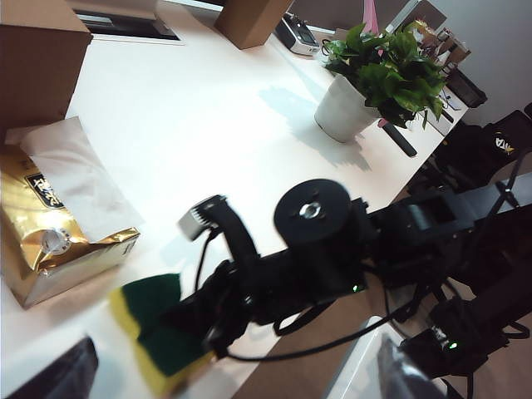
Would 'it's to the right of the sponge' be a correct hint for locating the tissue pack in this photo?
no

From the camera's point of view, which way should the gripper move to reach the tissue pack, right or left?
left

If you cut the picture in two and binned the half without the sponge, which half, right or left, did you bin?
right

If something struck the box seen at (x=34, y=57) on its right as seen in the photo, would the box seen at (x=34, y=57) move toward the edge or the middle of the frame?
the edge

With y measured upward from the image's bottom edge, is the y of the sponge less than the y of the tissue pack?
yes

